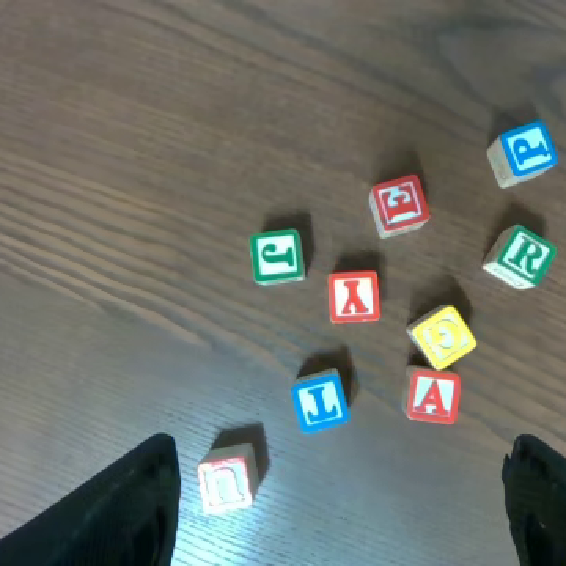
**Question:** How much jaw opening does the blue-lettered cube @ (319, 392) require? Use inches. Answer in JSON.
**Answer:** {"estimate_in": 1.2}

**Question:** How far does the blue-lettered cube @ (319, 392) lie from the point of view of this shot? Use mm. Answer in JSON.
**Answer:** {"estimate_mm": 309}

